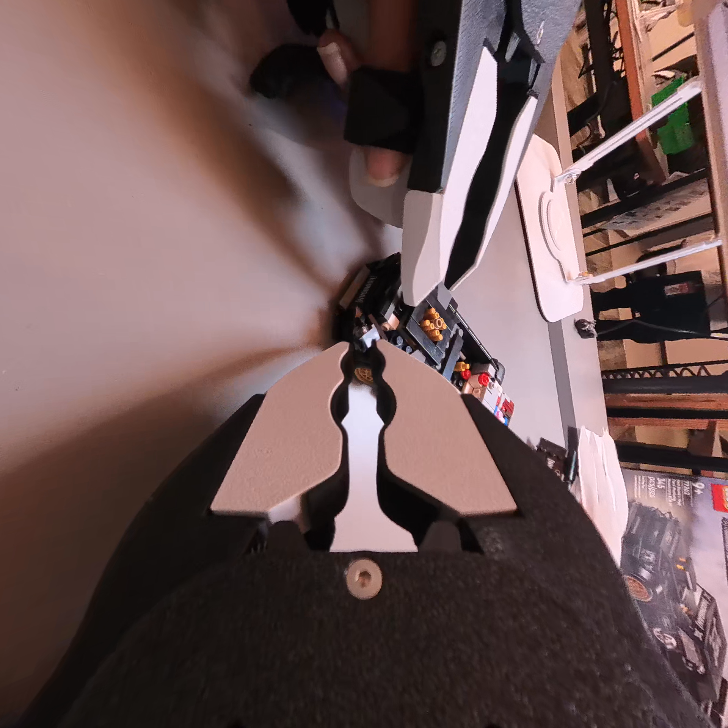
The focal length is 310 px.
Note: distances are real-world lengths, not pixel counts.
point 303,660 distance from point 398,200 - 14.5 centimeters
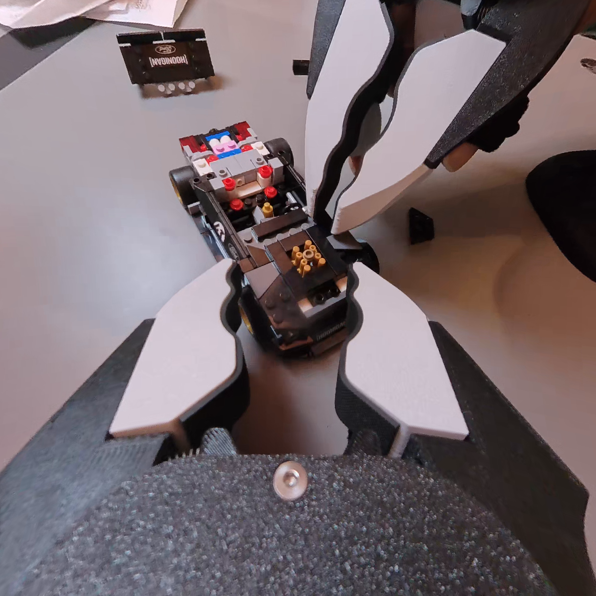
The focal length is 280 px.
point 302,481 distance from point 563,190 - 28.3 centimeters
